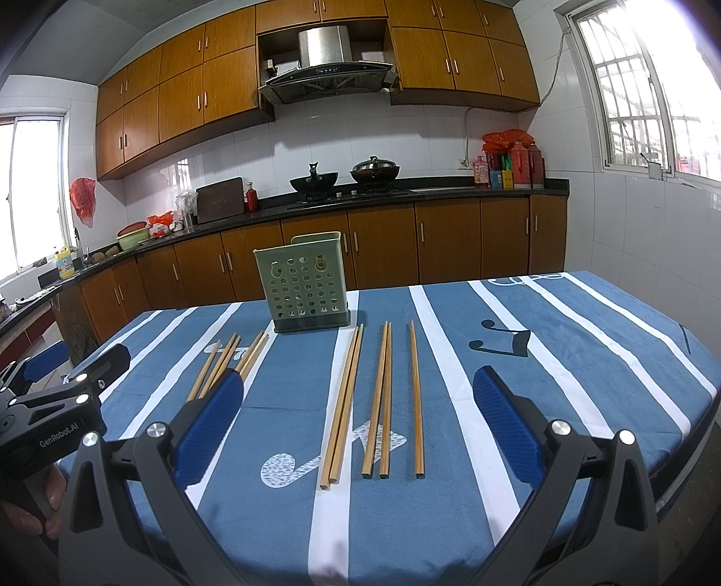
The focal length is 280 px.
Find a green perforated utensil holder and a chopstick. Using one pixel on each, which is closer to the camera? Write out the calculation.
Green perforated utensil holder: at (301, 275), depth ≈ 41.3 cm
Chopstick: at (414, 349), depth ≈ 35.7 cm
Depths: 35.7 < 41.3
Closer to the camera: chopstick
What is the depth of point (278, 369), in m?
0.350
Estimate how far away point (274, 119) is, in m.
1.707
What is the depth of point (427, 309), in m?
0.472
